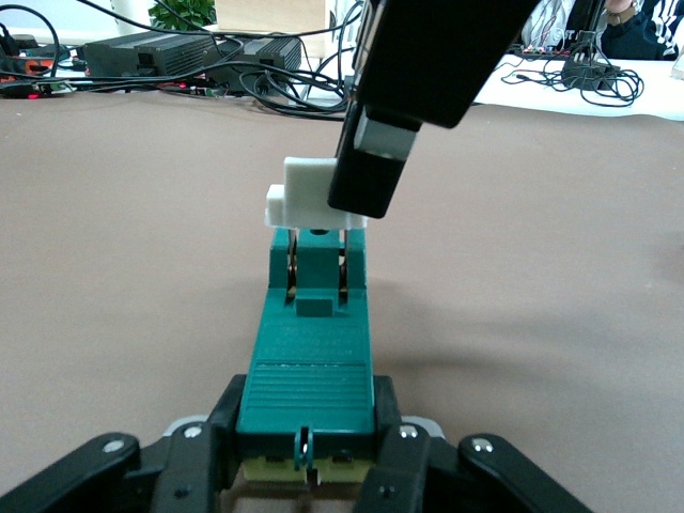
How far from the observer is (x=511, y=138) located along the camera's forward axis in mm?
465

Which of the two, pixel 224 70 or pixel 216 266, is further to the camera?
pixel 224 70

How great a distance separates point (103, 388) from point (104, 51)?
24.50 inches

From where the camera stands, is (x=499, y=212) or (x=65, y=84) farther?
(x=65, y=84)

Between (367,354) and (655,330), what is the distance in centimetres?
16.2

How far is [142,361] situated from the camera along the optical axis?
7.20 inches

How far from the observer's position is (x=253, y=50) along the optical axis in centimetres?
61.1

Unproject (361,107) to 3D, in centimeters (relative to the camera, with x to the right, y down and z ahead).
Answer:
(0.5, -4.7, 12.7)

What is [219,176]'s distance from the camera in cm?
35.1

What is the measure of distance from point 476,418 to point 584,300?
0.109m

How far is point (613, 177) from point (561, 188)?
0.067m

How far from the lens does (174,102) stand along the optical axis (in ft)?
1.791

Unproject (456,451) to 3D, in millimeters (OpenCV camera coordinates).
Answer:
(31, 53, 114)

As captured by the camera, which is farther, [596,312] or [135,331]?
[596,312]

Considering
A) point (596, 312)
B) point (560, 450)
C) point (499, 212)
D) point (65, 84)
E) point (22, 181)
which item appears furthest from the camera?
point (65, 84)

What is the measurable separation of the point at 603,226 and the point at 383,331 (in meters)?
0.204

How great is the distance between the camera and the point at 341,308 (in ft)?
0.548

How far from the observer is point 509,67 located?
35.15 inches

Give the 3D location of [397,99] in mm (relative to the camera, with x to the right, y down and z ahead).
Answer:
(14, -44, 113)

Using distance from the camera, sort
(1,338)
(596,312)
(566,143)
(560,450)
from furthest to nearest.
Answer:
(566,143) → (596,312) → (1,338) → (560,450)

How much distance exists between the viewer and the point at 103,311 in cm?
20.9

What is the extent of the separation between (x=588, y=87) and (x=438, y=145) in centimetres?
47.9

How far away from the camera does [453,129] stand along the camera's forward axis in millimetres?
481
